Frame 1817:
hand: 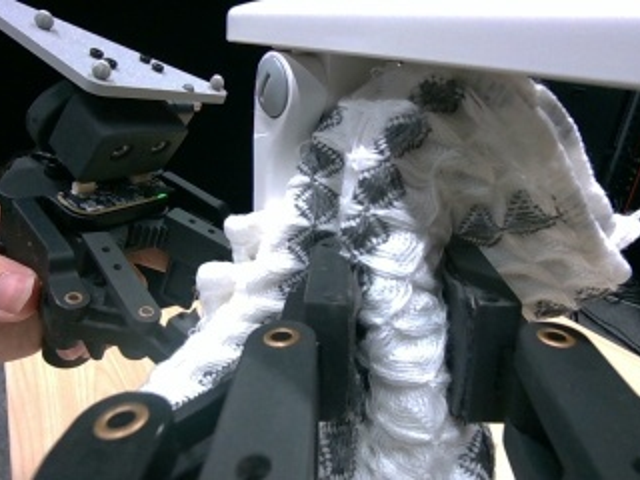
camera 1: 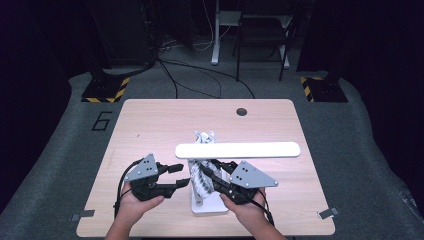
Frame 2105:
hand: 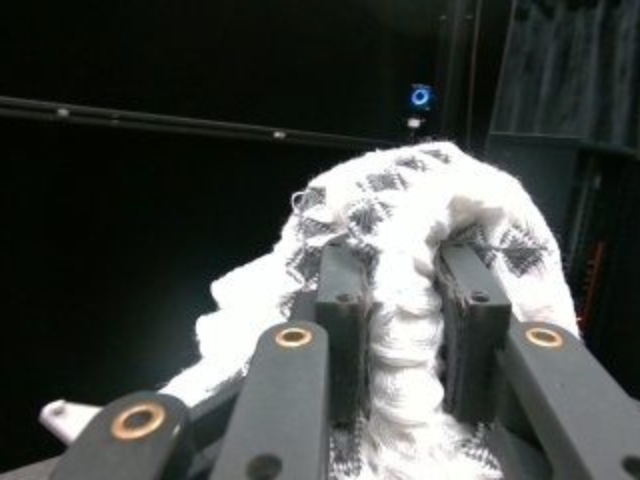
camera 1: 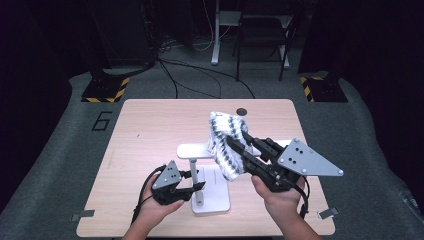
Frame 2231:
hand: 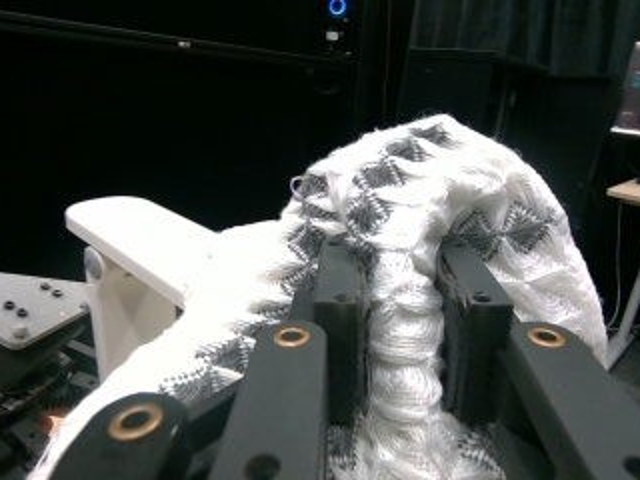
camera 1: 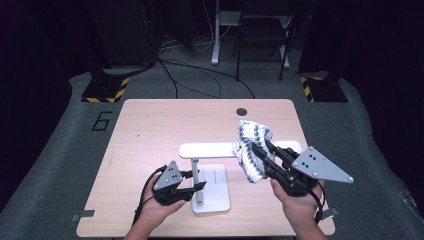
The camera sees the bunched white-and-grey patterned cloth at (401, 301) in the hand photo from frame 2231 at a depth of 0.081m.
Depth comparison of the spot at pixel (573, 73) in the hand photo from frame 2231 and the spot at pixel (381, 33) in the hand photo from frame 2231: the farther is the spot at pixel (573, 73) in the hand photo from frame 2231.
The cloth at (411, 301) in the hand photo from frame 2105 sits 0.082m from the camera.
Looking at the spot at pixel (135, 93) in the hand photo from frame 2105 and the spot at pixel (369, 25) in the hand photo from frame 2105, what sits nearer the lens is the spot at pixel (135, 93) in the hand photo from frame 2105.
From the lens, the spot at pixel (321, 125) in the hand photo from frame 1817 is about 0.089m away.
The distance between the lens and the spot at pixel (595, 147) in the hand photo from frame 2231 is 1.604m.
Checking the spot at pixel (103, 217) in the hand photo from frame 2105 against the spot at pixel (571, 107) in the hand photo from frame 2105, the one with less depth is the spot at pixel (103, 217) in the hand photo from frame 2105.
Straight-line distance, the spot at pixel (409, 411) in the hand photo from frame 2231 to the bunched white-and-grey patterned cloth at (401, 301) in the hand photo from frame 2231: 0.020m.
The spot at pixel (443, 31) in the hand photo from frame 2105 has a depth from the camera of 1.583m.
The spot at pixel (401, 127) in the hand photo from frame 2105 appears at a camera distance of 1.625m.
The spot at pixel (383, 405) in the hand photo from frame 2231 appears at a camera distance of 0.080m.
